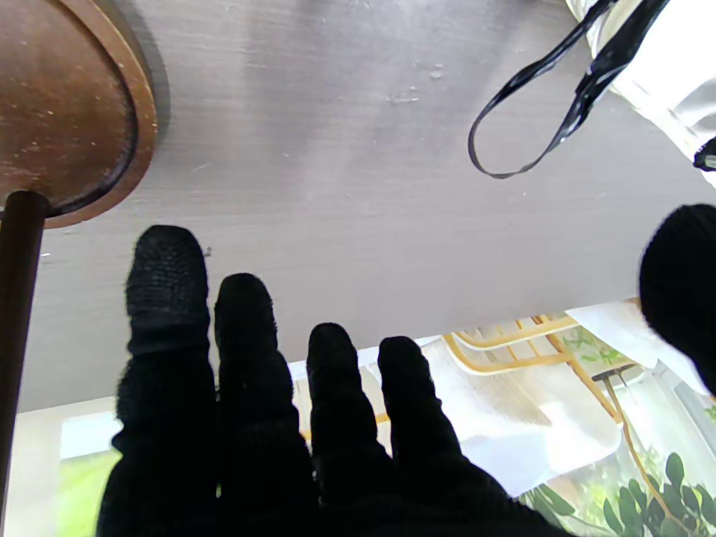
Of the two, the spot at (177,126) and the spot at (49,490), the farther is the spot at (49,490).
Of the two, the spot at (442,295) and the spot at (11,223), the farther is the spot at (442,295).
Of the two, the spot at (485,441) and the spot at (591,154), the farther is the spot at (485,441).
